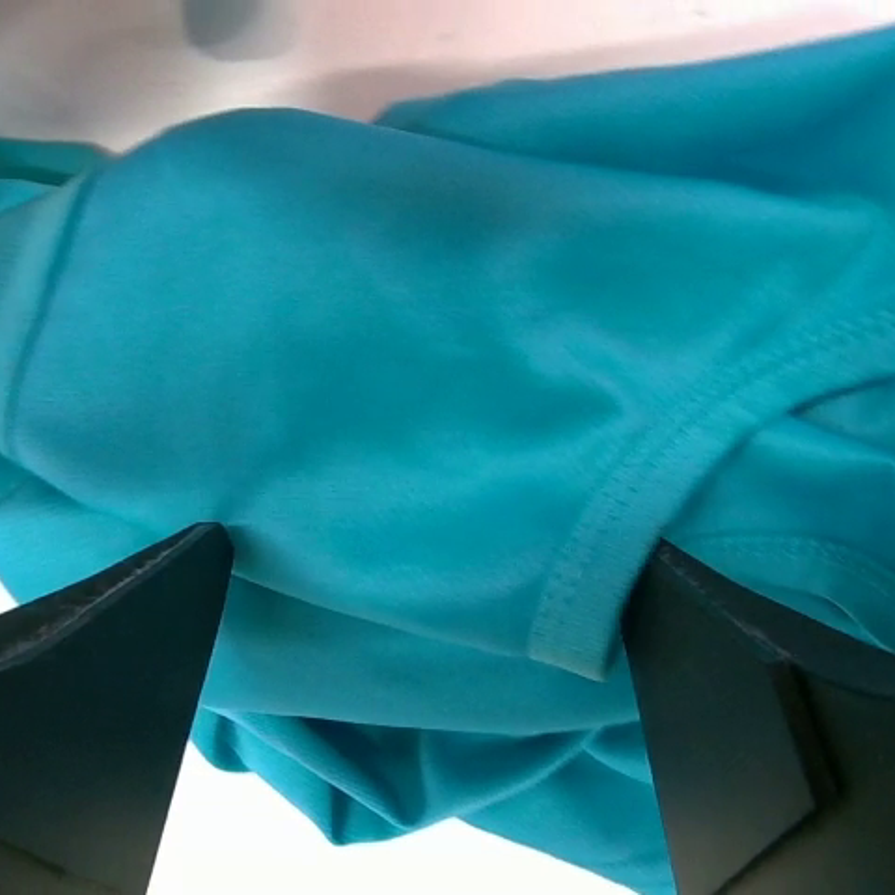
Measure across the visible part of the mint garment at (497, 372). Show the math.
Physical size ≈ 17.9 cm
Edges: (464, 94), (555, 853)
Size in pixels = √((555 − 464)² + (853 − 94)²) = 764 px
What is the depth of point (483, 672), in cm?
14.5
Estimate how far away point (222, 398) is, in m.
0.141
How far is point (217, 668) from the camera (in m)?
0.155
